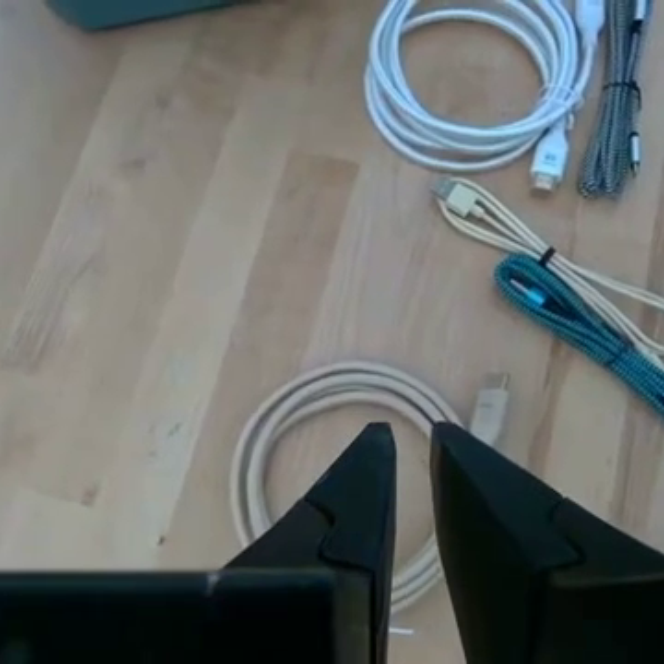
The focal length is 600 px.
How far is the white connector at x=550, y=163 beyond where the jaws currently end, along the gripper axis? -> 11.3 in.
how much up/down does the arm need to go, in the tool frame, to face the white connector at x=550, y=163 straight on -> 1.2 in up.
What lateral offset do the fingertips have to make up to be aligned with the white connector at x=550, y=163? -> 4.4 in to the right.
